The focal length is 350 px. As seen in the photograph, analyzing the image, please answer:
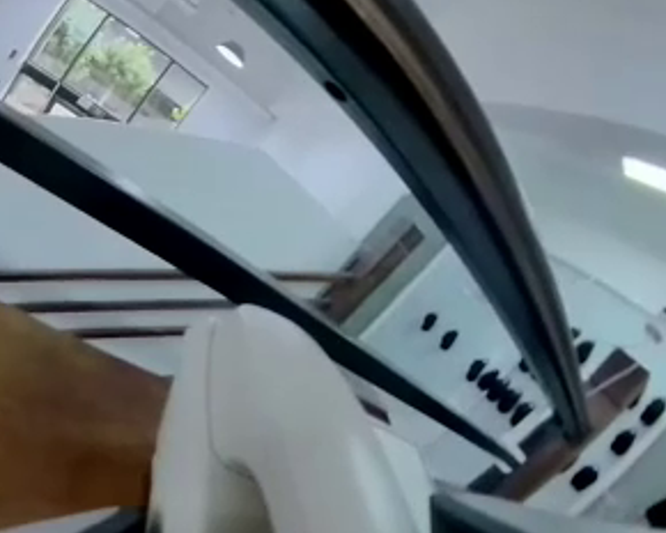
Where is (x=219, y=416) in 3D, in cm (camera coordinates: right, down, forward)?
(-3.3, 4.3, 9.0)

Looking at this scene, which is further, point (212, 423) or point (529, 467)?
point (529, 467)

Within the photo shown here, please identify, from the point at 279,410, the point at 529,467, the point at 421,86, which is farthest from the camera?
the point at 529,467

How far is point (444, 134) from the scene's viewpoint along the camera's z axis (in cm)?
29.3

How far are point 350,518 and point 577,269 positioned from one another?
4410 mm

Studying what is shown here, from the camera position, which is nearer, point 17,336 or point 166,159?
point 17,336

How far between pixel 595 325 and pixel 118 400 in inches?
164.32

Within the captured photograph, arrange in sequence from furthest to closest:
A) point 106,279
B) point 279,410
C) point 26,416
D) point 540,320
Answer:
point 106,279 → point 540,320 → point 26,416 → point 279,410

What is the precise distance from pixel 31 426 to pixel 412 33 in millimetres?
353

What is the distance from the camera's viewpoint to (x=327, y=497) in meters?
0.074

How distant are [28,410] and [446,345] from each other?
4.197 meters

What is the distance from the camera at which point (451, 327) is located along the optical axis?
13.247 feet

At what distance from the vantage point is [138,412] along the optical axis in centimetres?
20.1

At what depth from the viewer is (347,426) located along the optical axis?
90mm

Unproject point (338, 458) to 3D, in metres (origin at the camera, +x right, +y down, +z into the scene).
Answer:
(0.003, 0.050, 0.082)

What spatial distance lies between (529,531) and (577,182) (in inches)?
186.22

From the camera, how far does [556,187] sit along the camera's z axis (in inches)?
151.94

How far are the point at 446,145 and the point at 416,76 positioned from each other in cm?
6.5

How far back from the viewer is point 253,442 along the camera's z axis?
0.085m

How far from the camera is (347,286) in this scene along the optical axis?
248.1cm

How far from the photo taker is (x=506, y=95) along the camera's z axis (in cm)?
221.8

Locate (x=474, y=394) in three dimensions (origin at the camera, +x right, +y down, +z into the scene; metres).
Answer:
(1.569, 1.326, 3.535)

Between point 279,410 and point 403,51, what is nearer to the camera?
point 279,410
